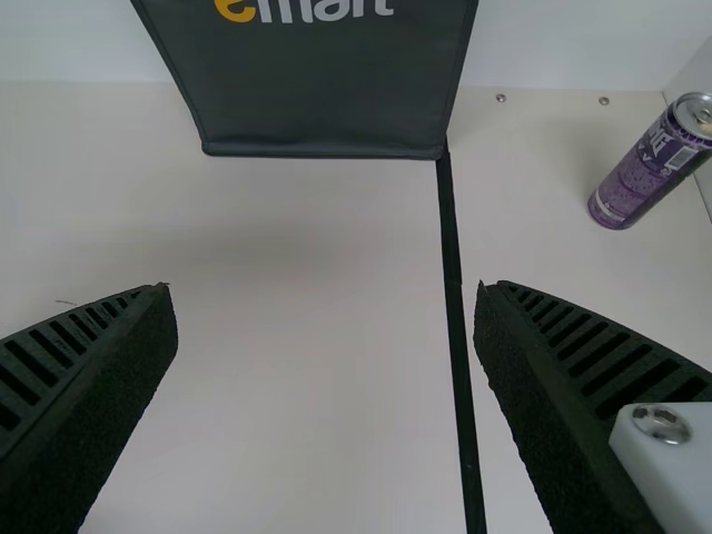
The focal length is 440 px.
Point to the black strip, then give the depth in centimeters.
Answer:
(453, 290), 46.4 centimeters

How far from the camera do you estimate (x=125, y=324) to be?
0.092 m

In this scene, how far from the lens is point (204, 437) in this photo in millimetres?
398

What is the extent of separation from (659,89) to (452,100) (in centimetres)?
34.3

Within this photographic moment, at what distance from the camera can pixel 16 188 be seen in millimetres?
510

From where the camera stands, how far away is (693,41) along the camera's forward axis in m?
0.529

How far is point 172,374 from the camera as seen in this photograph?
421 mm

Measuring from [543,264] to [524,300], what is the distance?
41.3cm

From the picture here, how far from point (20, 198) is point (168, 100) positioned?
0.693ft

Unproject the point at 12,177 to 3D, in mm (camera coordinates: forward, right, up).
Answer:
(516, -411, 106)

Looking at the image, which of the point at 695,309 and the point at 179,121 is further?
the point at 179,121

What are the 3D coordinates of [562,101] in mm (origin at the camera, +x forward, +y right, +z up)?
(584, 277, 222)

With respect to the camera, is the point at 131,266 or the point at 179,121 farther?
the point at 179,121

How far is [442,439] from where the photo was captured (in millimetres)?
401

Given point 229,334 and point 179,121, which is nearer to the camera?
point 229,334

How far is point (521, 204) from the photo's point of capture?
0.513m

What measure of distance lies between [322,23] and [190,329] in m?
0.313

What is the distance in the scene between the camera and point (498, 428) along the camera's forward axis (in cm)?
40.6
